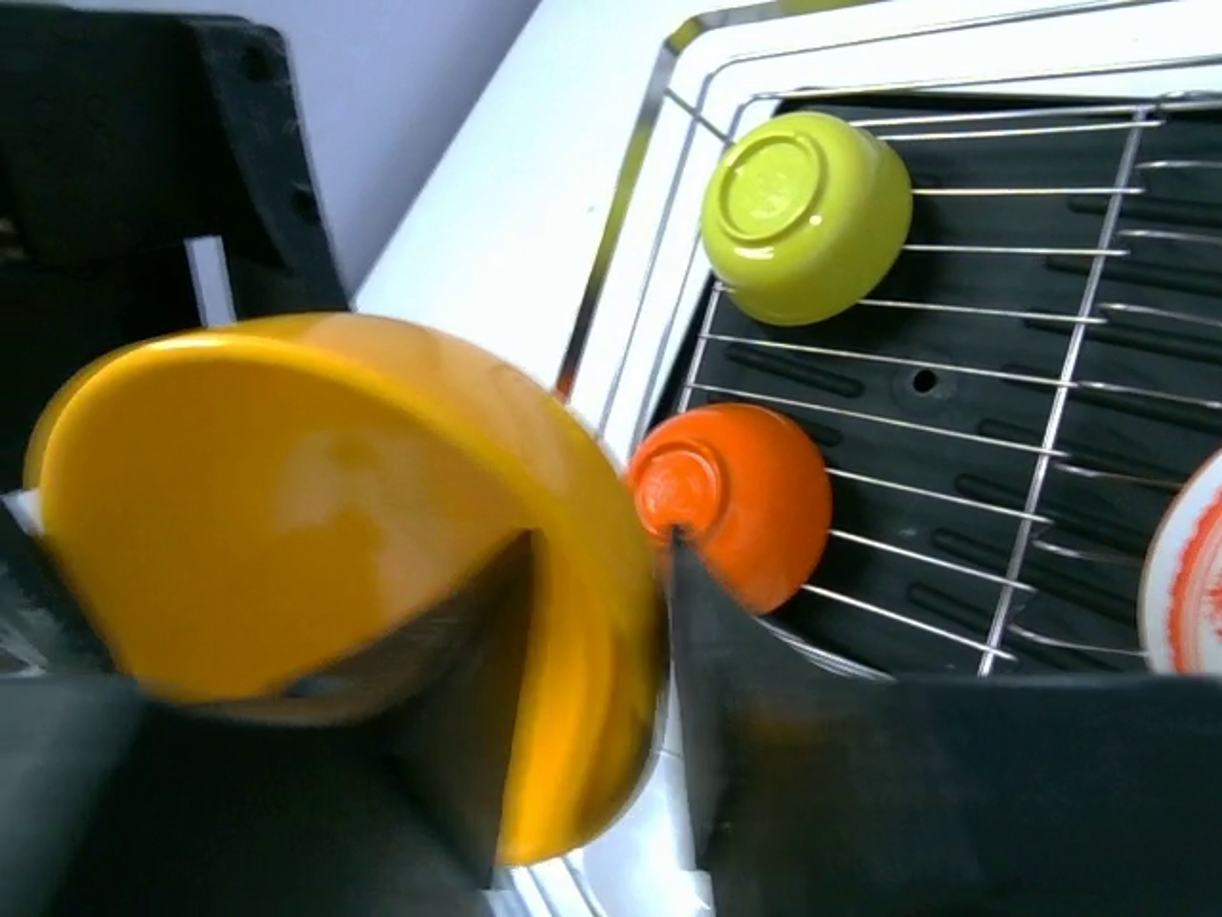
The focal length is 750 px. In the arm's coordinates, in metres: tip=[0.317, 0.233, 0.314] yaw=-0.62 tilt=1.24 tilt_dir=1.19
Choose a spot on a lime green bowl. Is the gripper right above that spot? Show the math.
Lime green bowl: at (808, 199)
Going straight down, the gripper lands at: (938, 620)
Error right in the picture ≈ -0.021 m
Error up in the picture ≈ 0.194 m
Picture right, in the arm's axes = (cos(yaw), sin(yaw)) = (cos(-0.62), sin(-0.62)) = (0.814, -0.581)
Picture up, in the arm's axes = (-sin(yaw), cos(yaw)) = (0.581, 0.814)
Move = error right × picture right + error up × picture up = -0.021 × (0.814, -0.581) + 0.194 × (0.581, 0.814) = (0.096, 0.170) m
Target = tip + move = (0.317, 0.233) + (0.096, 0.170) = (0.413, 0.403) m
Length of the move = √(0.096² + 0.170²) = 0.195 m
Lined up (within 0.02 m)? 0.195 ≥ 0.02, so no
